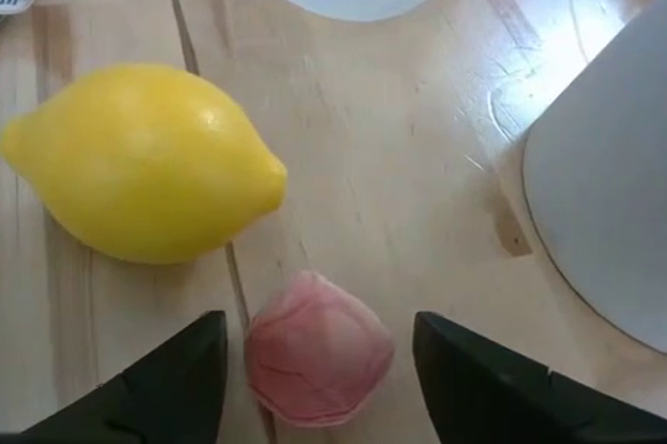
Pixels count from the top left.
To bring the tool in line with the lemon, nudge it left.
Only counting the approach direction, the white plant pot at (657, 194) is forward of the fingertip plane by one centimetre.
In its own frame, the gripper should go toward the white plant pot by seven centimetres to the right and three centimetres up.
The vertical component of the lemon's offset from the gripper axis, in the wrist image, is four centimetres up.
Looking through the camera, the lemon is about nine centimetres away.
